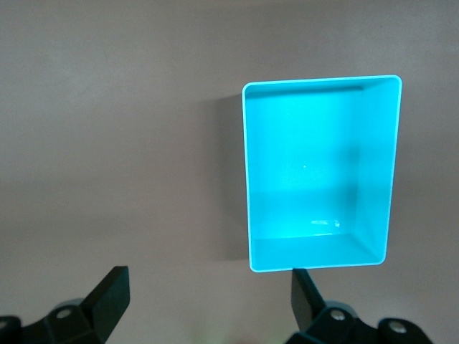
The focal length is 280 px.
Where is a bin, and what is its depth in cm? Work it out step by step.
Position in the image: (391, 172)
Edge pixels: (246, 177), (393, 170)
Apparent span = sqrt((393 - 246)**2 + (177 - 170)**2) = 147 px
True span ~ 22.7 cm
Depth = focal length * true span / apparent span = 280 * 22.7 / 147 = 43.2 cm
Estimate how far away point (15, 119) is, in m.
0.455
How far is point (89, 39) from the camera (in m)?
0.427
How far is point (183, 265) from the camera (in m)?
0.528
